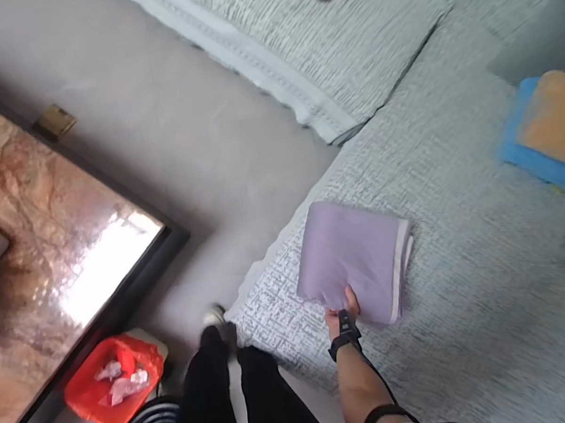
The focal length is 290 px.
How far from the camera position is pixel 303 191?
4.339ft

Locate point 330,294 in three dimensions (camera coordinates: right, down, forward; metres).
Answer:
(0.116, 0.200, 0.686)

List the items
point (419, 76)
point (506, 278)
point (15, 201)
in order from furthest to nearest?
point (419, 76)
point (506, 278)
point (15, 201)

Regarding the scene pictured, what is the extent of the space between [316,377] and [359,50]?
1.042m

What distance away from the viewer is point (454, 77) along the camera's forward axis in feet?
3.277

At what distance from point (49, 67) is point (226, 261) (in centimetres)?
115.3

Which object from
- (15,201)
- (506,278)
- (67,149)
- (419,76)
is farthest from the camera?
(67,149)

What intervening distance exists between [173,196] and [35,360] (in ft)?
2.270

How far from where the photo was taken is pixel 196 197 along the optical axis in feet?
4.123

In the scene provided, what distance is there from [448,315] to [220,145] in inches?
43.29

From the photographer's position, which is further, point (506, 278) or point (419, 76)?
point (419, 76)

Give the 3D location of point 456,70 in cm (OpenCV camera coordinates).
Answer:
(61.5, -49.7, 100.9)

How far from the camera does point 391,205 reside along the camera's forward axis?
0.900m

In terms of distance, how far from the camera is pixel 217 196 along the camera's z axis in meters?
1.260

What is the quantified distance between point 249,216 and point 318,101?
1.815 ft

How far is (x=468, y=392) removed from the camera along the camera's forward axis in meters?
0.870

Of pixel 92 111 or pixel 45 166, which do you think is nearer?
pixel 45 166

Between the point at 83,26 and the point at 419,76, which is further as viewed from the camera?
the point at 83,26

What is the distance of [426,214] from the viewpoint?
0.910 metres

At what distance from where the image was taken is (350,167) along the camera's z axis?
0.936 m

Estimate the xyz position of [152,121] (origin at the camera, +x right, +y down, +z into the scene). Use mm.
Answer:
(-588, -411, 1297)

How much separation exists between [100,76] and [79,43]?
0.584 ft

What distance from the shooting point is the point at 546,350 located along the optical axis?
3.067ft
